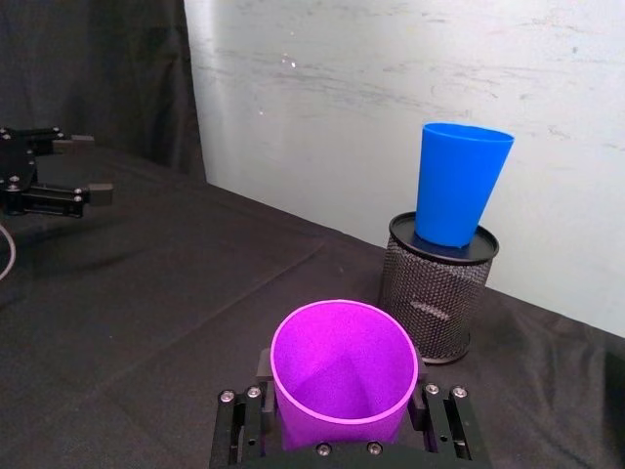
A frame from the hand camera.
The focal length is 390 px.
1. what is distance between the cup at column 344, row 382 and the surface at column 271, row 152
0.803 m
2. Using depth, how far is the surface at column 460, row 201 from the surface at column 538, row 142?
0.440 m
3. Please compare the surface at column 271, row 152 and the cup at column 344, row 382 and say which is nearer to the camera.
the cup at column 344, row 382
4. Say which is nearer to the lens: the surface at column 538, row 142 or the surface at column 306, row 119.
the surface at column 538, row 142
